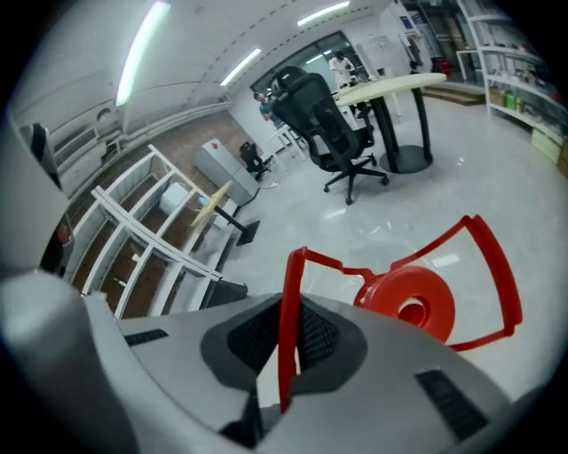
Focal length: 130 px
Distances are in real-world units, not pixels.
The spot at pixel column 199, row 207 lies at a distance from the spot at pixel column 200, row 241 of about 0.70 m.
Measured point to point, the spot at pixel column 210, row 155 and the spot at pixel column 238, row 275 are 2.24 m apart.
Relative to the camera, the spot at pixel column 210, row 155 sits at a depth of 2.18 m.
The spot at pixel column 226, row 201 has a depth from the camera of 2.92 m.
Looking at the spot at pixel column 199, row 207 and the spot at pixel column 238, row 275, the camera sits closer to the spot at pixel column 238, row 275.
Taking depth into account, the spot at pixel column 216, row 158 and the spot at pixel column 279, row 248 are 2.23 m apart.
